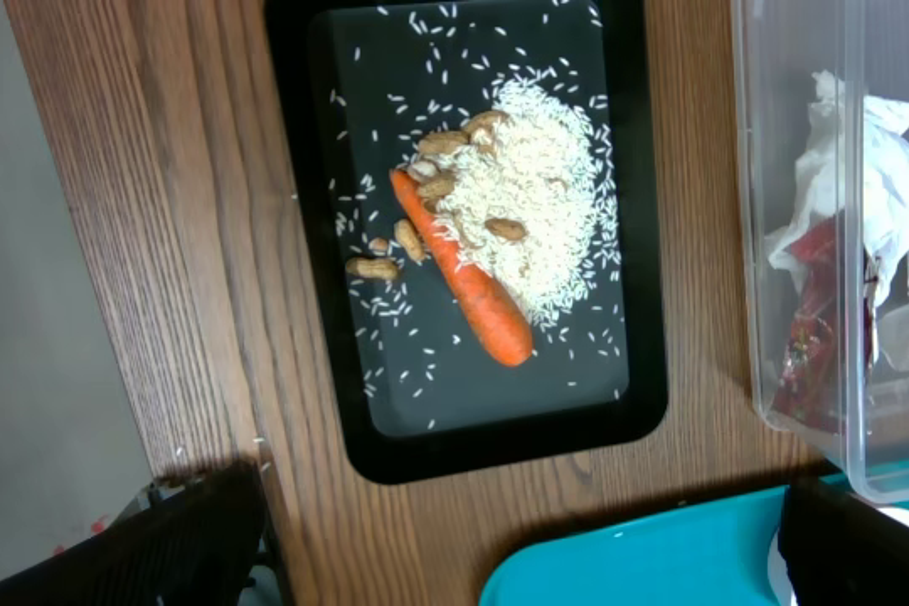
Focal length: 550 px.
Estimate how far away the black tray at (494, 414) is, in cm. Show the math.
Actual size ~ 20.5 cm
Edge pixels: (308, 243), (656, 219)
Size in pixels = sqrt((656 - 308)**2 + (243 - 219)**2) = 349 px
Distance from the camera = focal length * actual size / size in pixels = 550 * 20.5 / 349 = 32.3 cm
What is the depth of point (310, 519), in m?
0.339
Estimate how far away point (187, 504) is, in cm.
7.5
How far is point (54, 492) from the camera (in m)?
0.306
